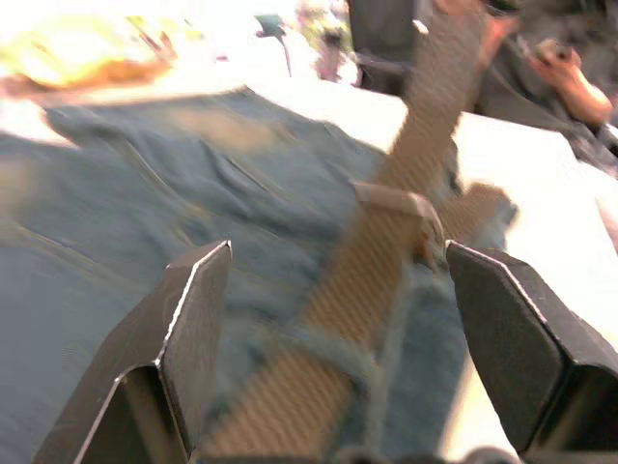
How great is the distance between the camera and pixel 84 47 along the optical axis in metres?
0.461

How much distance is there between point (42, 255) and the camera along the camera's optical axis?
0.225 metres

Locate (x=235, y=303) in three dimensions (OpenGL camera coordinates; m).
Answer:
(-0.042, -0.040, -0.217)

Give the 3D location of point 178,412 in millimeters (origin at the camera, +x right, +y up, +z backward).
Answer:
(-22, -30, -64)

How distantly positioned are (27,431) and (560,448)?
18.4cm

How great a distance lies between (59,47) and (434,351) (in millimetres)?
526

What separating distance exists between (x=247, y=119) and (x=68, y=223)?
275 mm

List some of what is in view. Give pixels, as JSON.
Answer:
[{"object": "belt", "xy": [386, 242]}]

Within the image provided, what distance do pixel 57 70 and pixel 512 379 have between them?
0.539m

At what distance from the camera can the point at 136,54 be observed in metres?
0.494

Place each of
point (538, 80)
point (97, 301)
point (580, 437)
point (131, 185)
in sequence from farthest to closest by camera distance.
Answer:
point (538, 80)
point (131, 185)
point (97, 301)
point (580, 437)

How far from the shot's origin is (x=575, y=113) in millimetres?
813

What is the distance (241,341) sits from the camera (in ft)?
0.646

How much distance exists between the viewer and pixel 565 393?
0.199 ft

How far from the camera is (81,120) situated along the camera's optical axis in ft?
1.271

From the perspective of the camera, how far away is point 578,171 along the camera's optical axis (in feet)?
1.603

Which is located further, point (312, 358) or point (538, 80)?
point (538, 80)

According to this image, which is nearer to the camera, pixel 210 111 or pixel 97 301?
pixel 97 301
